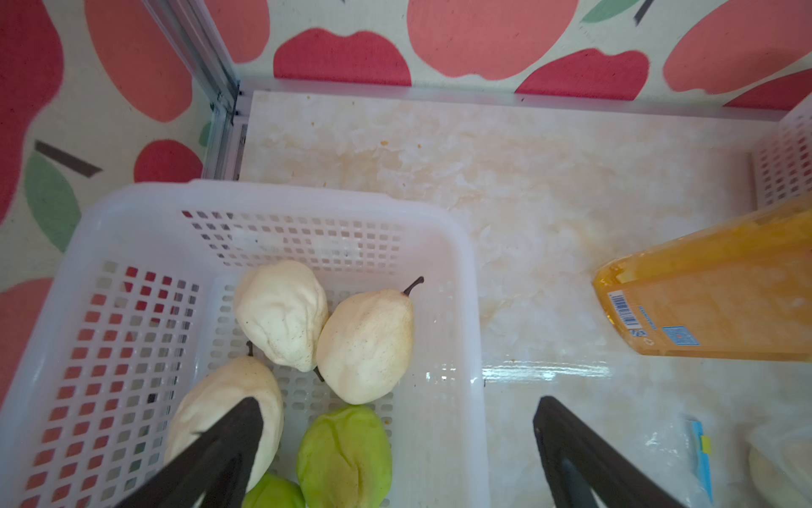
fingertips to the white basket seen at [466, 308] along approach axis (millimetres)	92
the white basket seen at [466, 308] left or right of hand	right
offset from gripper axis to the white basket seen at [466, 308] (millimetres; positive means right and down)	(44, 33)
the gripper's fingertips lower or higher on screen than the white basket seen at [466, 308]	lower
